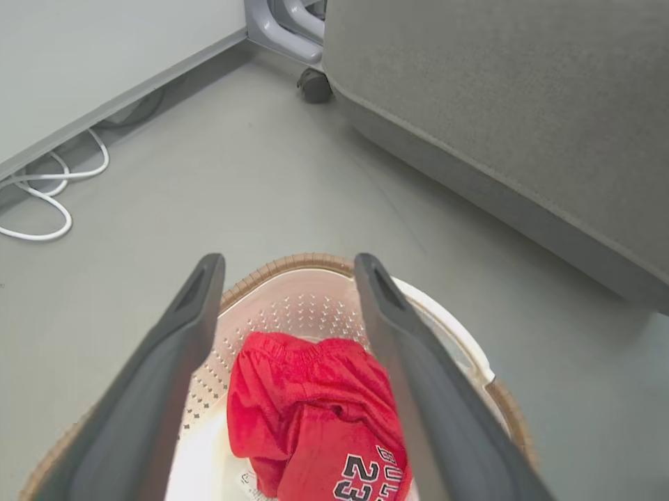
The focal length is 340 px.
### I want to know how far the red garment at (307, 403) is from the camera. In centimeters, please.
27

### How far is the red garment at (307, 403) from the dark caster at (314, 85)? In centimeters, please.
51

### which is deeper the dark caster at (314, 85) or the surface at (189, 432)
dark caster at (314, 85)

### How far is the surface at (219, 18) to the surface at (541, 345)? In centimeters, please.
65

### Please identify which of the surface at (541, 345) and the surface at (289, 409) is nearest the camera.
surface at (289, 409)

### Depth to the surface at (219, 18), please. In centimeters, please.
52

